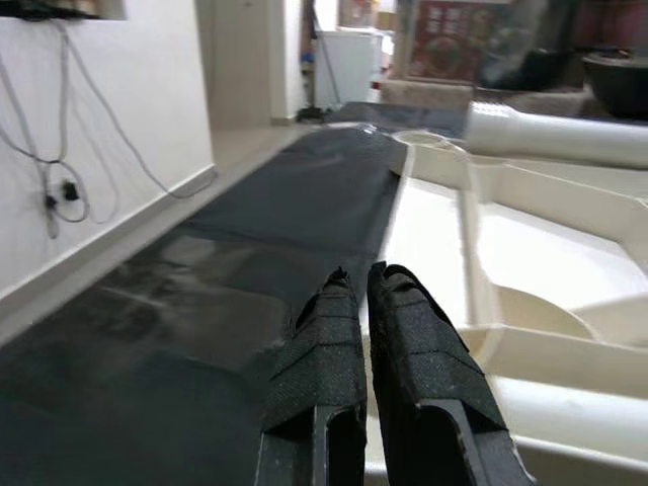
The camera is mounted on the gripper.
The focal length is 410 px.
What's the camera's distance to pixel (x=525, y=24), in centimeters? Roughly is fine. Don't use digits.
Ninety-seven centimetres
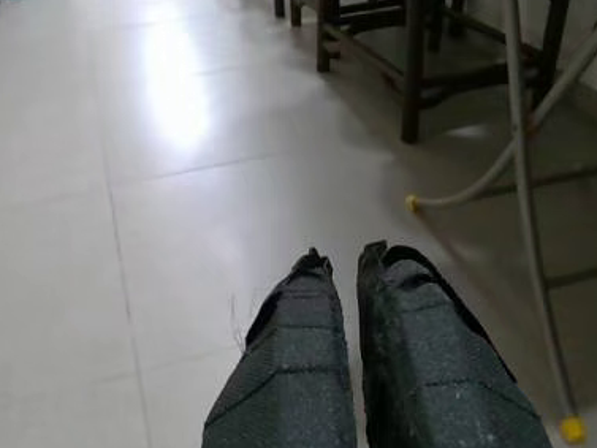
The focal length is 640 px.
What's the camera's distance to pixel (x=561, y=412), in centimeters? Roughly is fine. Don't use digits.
Ninety-one centimetres
